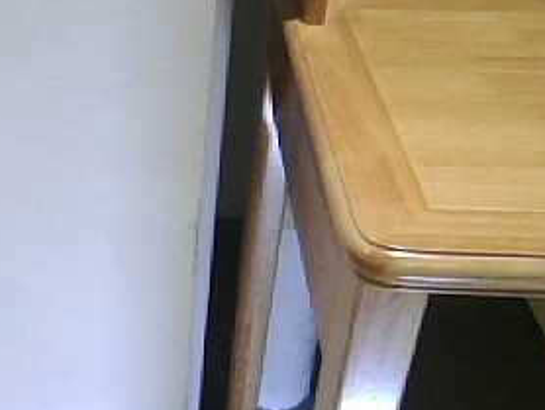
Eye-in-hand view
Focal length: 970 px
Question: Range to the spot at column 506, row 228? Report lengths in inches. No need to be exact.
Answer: 21 inches

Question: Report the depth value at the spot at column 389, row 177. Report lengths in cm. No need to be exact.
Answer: 56 centimetres

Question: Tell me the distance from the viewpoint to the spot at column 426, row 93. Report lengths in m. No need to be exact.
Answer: 0.66 metres

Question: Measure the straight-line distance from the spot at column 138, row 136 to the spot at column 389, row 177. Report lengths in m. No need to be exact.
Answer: 0.28 metres

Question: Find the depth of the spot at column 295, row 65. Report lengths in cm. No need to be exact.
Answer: 70 centimetres

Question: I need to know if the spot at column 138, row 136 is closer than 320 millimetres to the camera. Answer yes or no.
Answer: No

